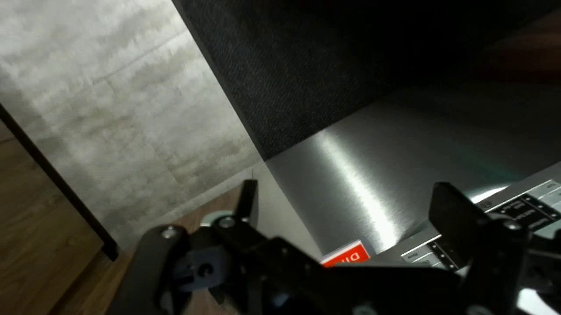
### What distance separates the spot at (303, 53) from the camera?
949 mm

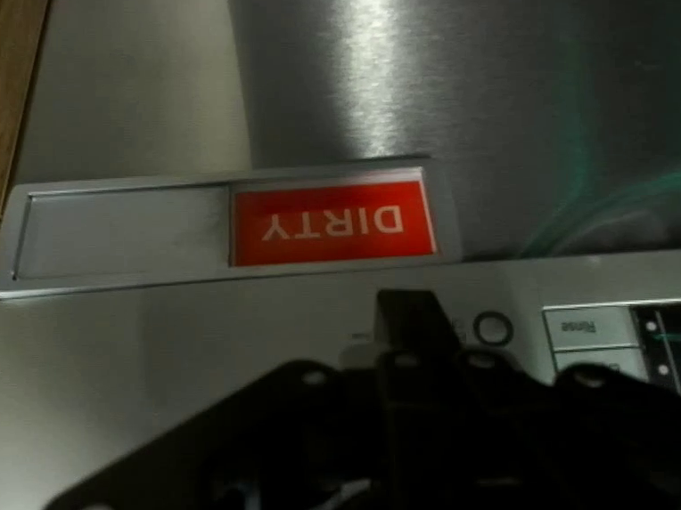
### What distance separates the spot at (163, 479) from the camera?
90 mm

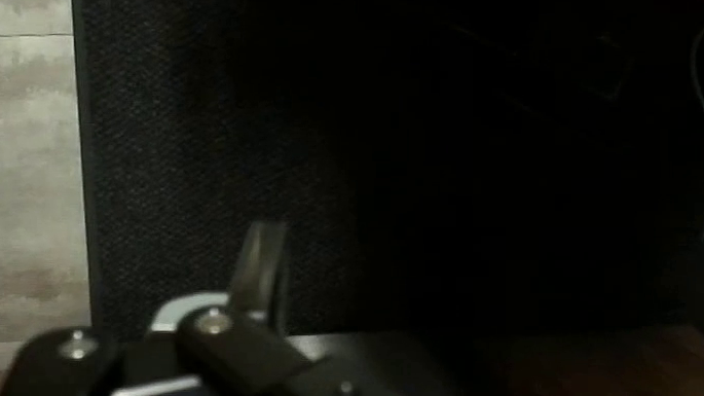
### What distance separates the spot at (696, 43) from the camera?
1167 mm

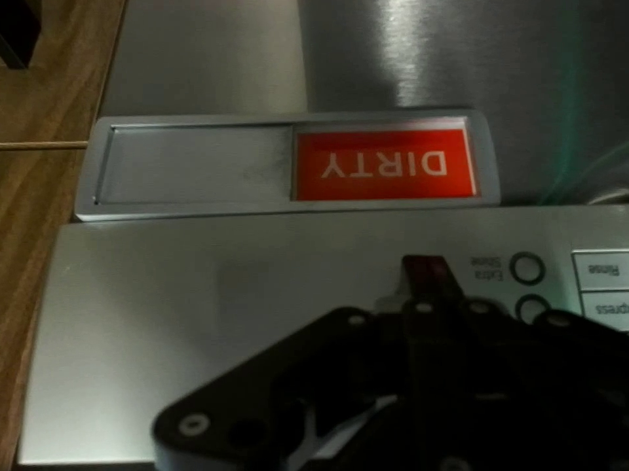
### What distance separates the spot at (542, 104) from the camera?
224 mm

